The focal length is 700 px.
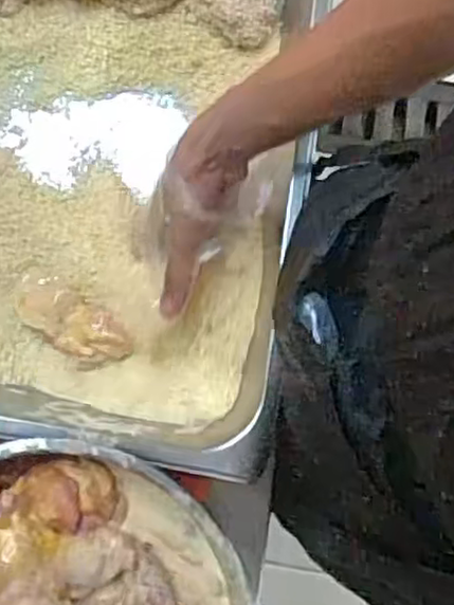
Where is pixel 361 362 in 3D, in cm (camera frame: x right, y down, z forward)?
(7.2, 3.0, 39.9)

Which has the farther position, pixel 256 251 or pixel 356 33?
pixel 256 251

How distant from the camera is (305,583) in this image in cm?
60.5

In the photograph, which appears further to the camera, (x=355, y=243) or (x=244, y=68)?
(x=244, y=68)

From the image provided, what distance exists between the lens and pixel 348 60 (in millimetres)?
427

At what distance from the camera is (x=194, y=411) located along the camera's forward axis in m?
0.555

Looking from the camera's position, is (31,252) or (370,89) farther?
(31,252)

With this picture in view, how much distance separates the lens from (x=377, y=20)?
0.414 m

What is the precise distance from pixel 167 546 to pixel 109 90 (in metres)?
0.375

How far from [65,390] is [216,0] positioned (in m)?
0.352

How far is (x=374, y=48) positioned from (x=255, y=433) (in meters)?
0.270

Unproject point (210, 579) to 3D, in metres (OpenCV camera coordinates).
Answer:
(-0.014, 0.190, 0.528)

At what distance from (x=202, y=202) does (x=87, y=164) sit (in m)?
0.173

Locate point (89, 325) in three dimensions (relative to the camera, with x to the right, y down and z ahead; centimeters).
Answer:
(-11.2, 1.7, 56.6)

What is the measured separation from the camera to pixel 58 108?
59.8cm

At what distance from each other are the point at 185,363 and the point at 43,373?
4.65 inches

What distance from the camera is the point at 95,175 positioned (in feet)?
1.950

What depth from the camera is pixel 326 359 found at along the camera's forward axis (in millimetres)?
405

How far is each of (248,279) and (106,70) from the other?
0.231 m

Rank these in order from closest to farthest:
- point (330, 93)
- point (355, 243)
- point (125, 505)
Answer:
point (355, 243)
point (330, 93)
point (125, 505)

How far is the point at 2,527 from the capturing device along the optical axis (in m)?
0.458

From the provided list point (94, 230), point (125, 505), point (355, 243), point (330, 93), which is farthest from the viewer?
point (94, 230)

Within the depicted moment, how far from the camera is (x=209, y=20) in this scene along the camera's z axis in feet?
1.933
